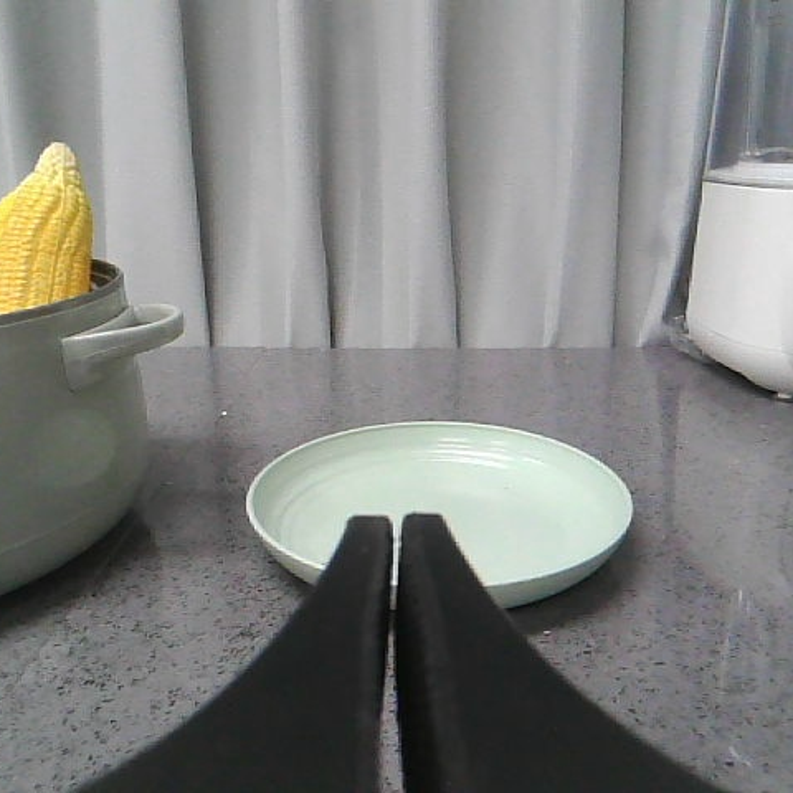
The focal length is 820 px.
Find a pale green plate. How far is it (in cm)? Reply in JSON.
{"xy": [536, 511], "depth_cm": 44.4}
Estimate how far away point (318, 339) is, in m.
0.824
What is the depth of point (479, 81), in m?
0.760
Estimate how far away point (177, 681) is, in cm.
32.7
